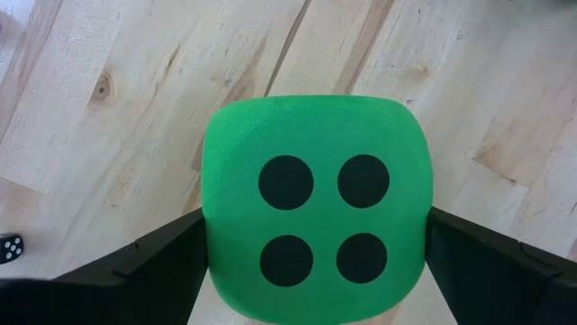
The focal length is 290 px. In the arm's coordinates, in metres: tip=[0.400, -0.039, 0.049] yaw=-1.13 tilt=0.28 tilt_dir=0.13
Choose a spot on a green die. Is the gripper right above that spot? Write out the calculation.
Green die: at (317, 174)
Where the gripper would land: (318, 215)
Offset right in the image: about -0.004 m
Offset up in the image: about 0.017 m
Image right, in the arm's axes = (cos(yaw), sin(yaw)) = (cos(-1.13), sin(-1.13)) = (0.427, -0.904)
Image up, in the arm's axes = (-sin(yaw), cos(yaw)) = (0.904, 0.427)
Move = offset right * image right + offset up * image up = -0.004 * (0.427, -0.904) + 0.017 * (0.904, 0.427) = (0.014, 0.011) m
Goal = tip + move = (0.400, -0.039) + (0.014, 0.011) = (0.414, -0.028) m
Distance to move = sqrt(0.014^2 + 0.011^2) = 0.018 m
Lined up (within 0.02 m)? 0.018 < 0.02, so yes
